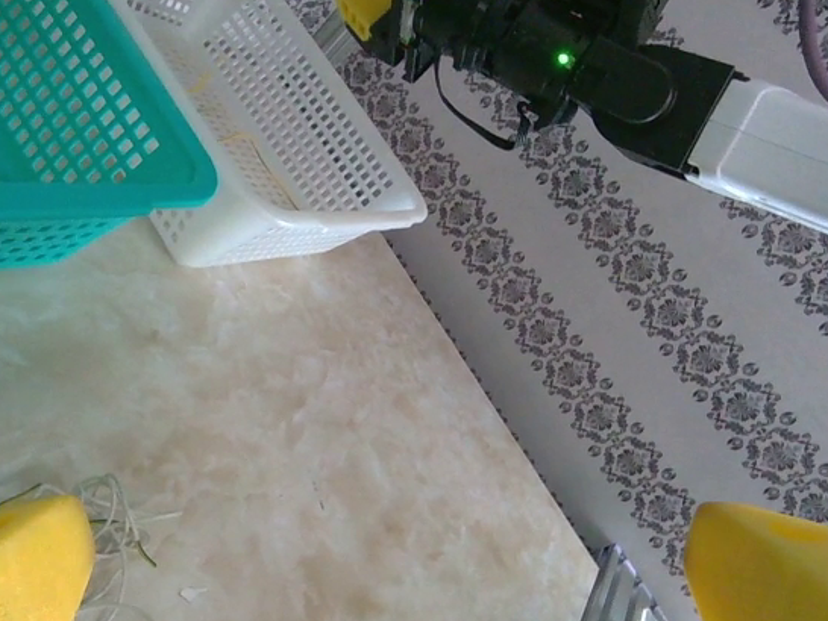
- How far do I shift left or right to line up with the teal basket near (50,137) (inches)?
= left: 7.9
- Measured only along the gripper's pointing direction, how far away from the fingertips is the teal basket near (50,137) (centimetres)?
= 29.1
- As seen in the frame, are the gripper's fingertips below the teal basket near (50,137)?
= yes
